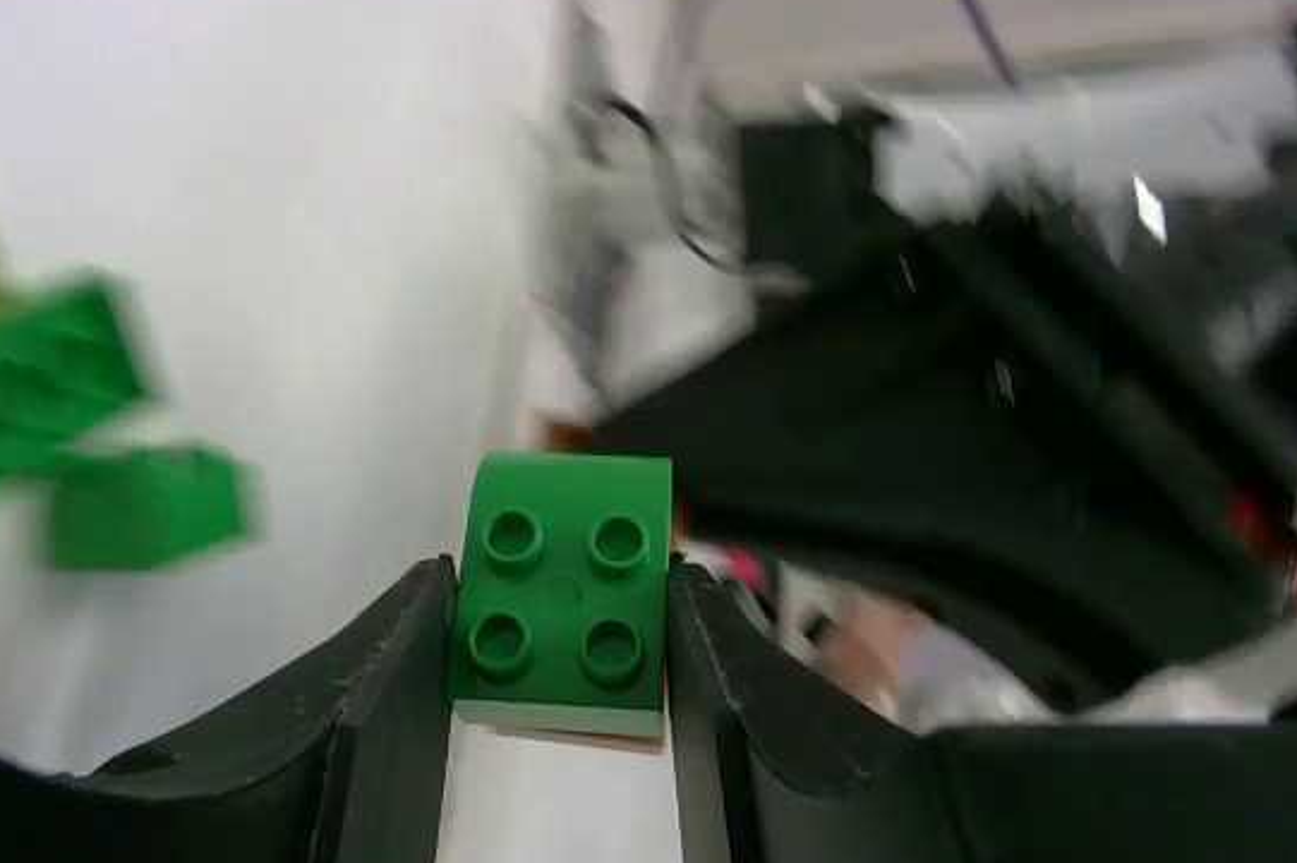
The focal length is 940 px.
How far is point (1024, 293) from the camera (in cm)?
17.3
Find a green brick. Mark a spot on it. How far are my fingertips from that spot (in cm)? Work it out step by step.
Where the fingertips would meet: at (558, 583), depth ≈ 14.9 cm
Green brick: at (569, 538), depth ≈ 15.0 cm
Ahead = object depth - fingertip depth = 15.0 - 14.9 = 0.1 cm
Right of the fingertips ≈ 0.2 cm
Down from the fingertips ≈ -0.7 cm
Straight-line distance = sqrt(ahead^2 + right^2 + down^2) = sqrt(0.1^2 + 0.2^2 + (-0.7)^2) = 0.7 cm
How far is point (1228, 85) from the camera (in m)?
0.428
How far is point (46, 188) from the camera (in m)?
0.202
